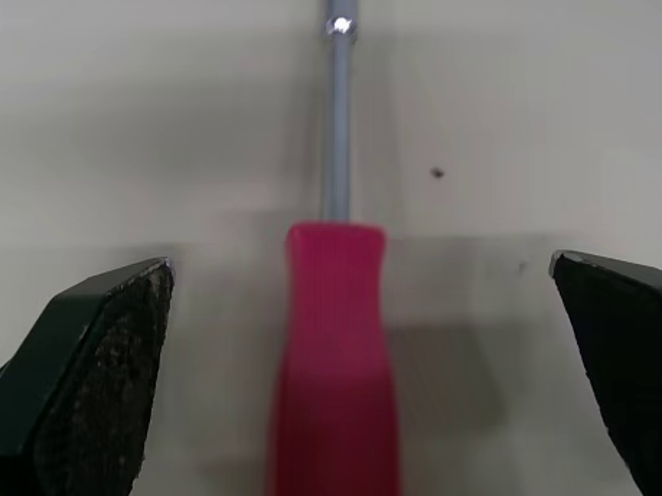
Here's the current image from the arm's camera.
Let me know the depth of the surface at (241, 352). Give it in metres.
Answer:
0.106 metres
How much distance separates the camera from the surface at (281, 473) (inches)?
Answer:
3.4 inches
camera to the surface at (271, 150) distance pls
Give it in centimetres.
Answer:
12.5 centimetres
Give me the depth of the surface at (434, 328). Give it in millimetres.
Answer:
113 millimetres
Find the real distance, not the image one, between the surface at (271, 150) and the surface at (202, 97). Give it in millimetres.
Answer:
22 millimetres
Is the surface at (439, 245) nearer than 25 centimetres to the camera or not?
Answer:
yes
